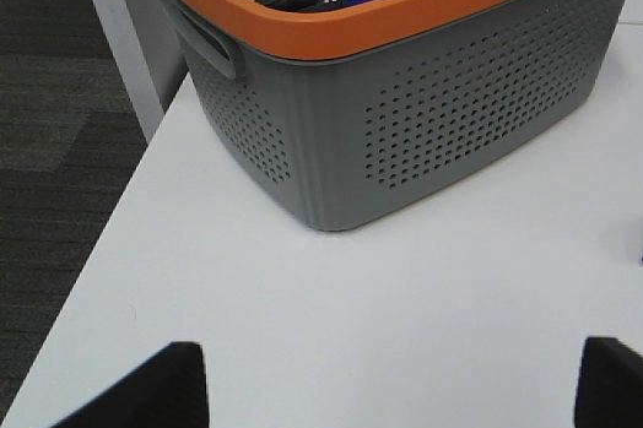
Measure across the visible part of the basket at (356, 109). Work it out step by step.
Actual size ≈ 35.0 cm
Edges: (199, 93), (588, 93)
Size in the image = 588 - 199 = 389 px
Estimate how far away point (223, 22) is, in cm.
35.3
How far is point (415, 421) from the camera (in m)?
0.38
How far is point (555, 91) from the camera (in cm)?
52.1
